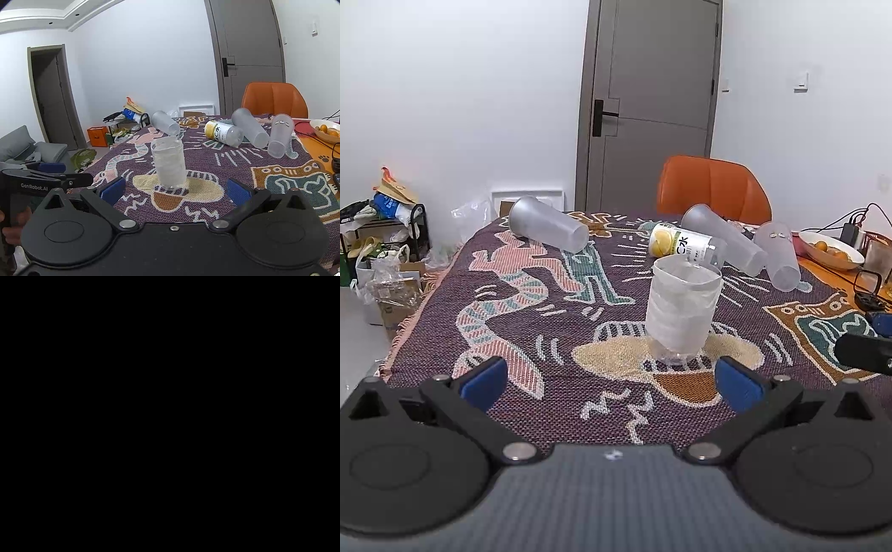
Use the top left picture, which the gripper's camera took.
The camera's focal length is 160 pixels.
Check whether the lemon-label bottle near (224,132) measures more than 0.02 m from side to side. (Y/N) Y
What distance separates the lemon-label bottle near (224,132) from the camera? Approx. 0.454 m
